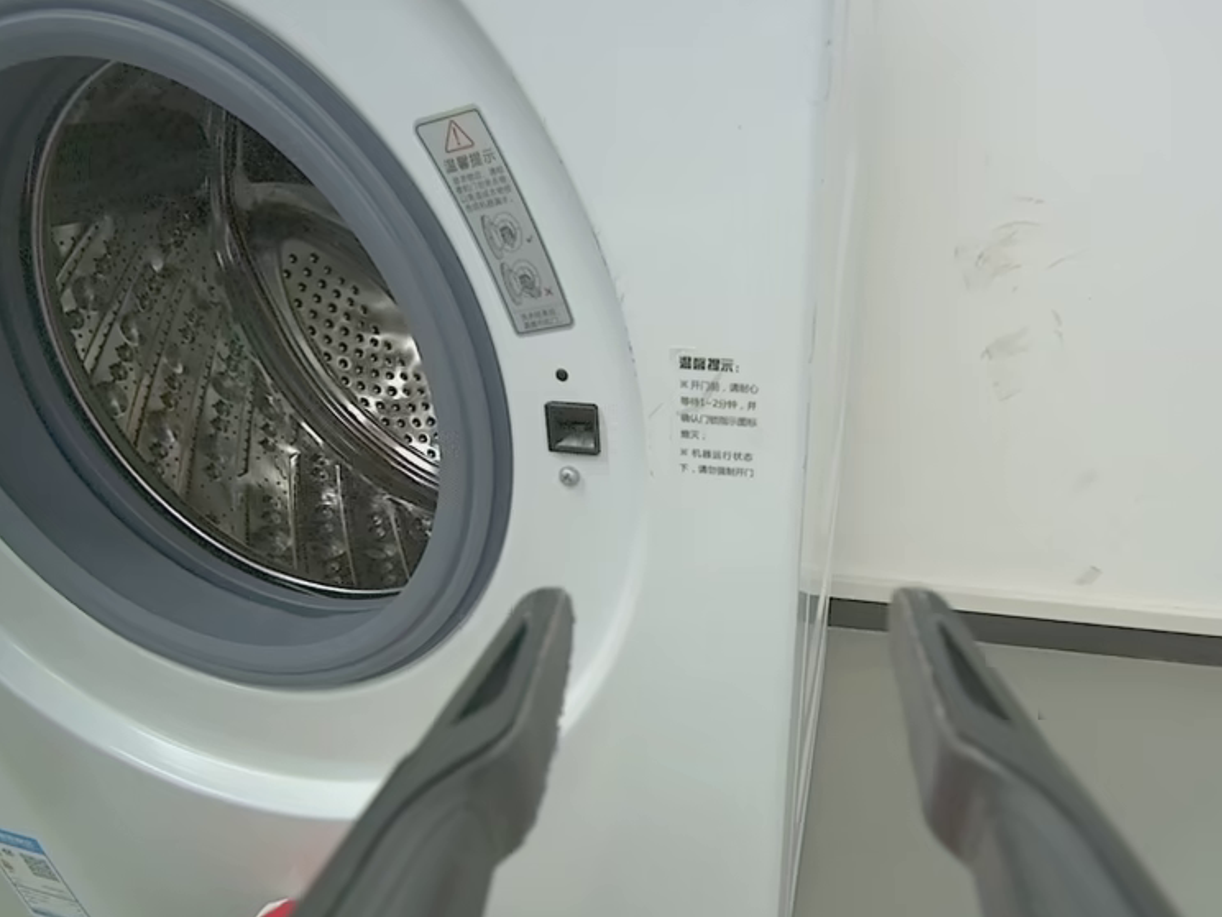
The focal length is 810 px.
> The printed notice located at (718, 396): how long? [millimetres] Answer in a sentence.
The physical length of the printed notice located at (718, 396) comes to roughly 47 mm.
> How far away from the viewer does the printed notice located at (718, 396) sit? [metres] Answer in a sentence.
The printed notice located at (718, 396) appears at a camera distance of 0.302 m.
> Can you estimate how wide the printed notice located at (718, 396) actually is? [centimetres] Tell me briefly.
The printed notice located at (718, 396) measures 3.1 cm across.
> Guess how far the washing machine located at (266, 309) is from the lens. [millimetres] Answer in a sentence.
In camera coordinates, the washing machine located at (266, 309) has a depth of 781 mm.
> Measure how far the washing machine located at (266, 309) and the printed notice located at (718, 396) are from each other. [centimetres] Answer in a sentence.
distance from the washing machine located at (266, 309) to the printed notice located at (718, 396) is roughly 67.9 cm
